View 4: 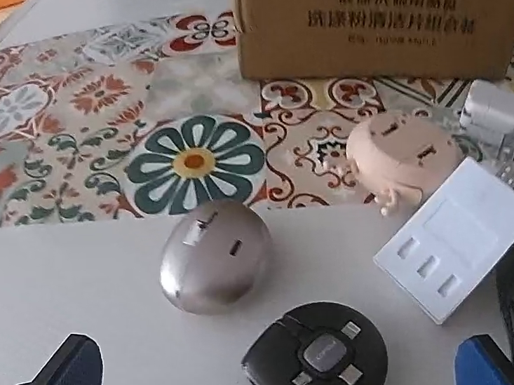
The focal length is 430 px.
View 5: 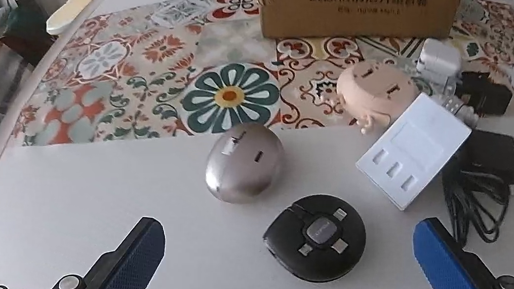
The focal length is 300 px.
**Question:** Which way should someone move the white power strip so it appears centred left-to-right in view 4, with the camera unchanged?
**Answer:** left

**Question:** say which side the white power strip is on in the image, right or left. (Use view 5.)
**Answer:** right

